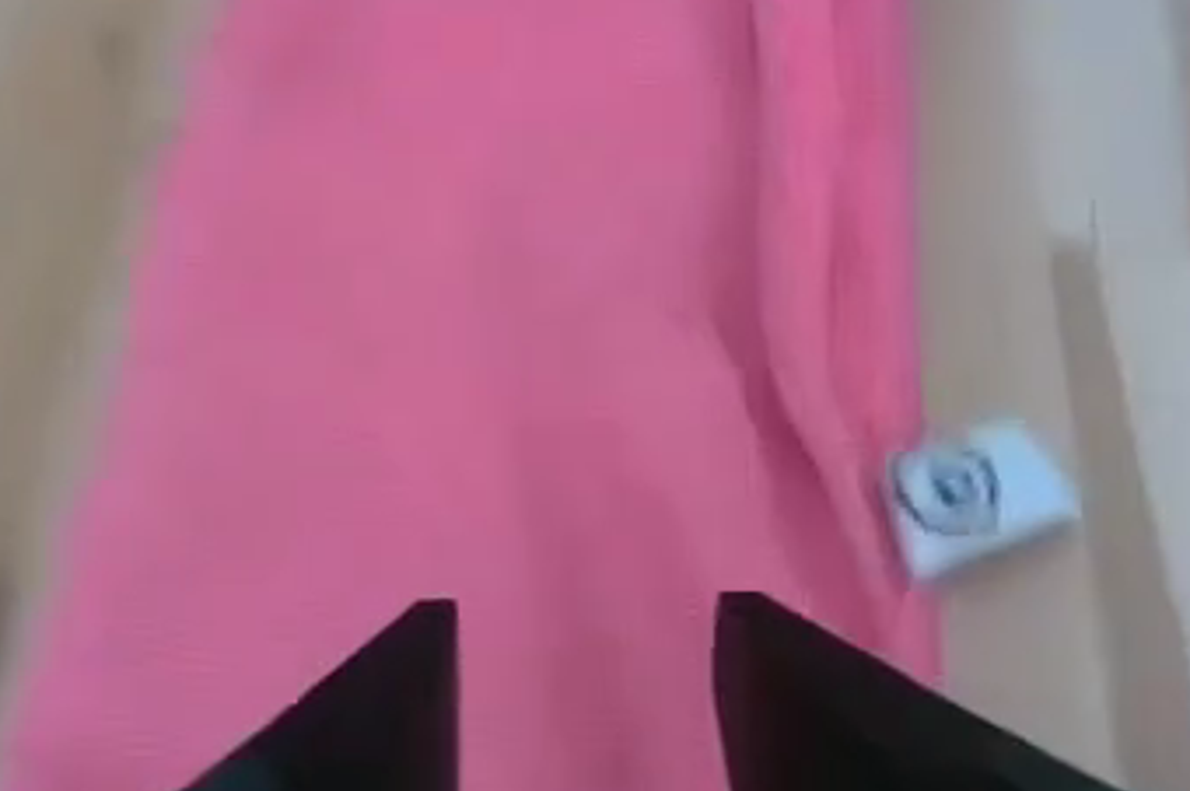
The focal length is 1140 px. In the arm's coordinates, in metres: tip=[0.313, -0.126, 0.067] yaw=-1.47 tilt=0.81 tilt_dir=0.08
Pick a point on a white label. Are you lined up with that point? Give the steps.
White label: pixel (978, 495)
Spot straight below the gripper: (532, 779)
Offset right in the image ≈ 0.075 m
Offset up in the image ≈ 0.046 m
Image right, in the arm's axes = (cos(yaw), sin(yaw)) = (cos(-1.47), sin(-1.47)) = (0.101, -0.995)
Image up, in the arm's axes = (-sin(yaw), cos(yaw)) = (0.995, 0.101)
Move = offset right · image right + offset up · image up = 0.075 · (0.101, -0.995) + 0.046 · (0.995, 0.101) = (0.053, -0.070) m
Goal = tip + move = (0.313, -0.126) + (0.053, -0.070) = (0.366, -0.196) m
Length of the move = √(0.053² + (-0.070)²) = 0.088 m
Lined up (within 0.02 m)? 0.088 ≥ 0.02, so no
